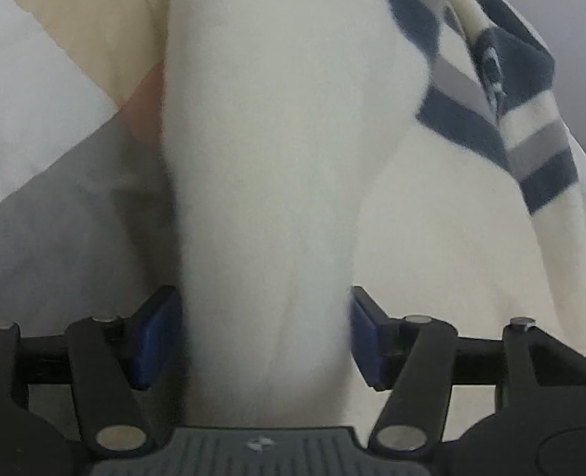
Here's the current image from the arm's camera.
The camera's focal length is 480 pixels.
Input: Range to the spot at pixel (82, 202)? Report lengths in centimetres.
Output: 15.3
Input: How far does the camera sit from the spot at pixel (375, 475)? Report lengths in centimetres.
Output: 5.6
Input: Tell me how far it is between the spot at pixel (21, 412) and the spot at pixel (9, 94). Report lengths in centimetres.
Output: 13.2
